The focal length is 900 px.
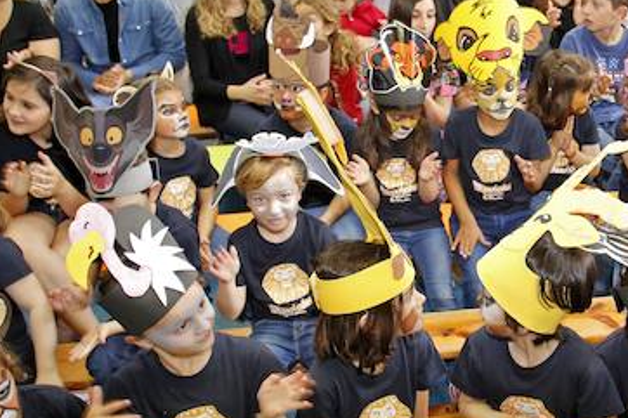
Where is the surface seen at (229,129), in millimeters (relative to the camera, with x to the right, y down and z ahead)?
(-363, -364, 4293)

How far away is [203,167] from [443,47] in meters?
1.05

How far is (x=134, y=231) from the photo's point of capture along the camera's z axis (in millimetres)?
2036

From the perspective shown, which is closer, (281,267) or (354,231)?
(281,267)

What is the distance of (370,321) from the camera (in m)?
2.05

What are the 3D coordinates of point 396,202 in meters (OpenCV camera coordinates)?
(0.32, -0.03, 3.39)

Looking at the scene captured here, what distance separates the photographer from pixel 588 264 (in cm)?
190

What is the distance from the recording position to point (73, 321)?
2.99 metres

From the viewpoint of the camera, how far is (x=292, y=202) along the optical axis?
2716 mm

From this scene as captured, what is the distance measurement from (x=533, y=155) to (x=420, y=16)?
86 centimetres

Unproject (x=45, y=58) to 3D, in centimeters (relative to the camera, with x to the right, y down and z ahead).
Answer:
(-94, -54, 354)

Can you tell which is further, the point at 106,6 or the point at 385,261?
the point at 106,6

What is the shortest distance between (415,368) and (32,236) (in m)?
1.53

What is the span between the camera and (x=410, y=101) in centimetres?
325

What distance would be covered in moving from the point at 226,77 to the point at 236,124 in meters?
0.22

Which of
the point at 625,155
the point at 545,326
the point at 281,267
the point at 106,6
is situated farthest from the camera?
the point at 106,6

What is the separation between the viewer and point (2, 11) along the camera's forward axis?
4361mm

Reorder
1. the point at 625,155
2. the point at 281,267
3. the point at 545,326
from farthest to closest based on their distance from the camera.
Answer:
the point at 625,155
the point at 281,267
the point at 545,326

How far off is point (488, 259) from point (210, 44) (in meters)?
2.53

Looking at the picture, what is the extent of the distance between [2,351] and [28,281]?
657 mm

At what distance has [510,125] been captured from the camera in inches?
129

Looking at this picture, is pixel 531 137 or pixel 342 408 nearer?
pixel 342 408

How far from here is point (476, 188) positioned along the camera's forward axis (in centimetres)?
329
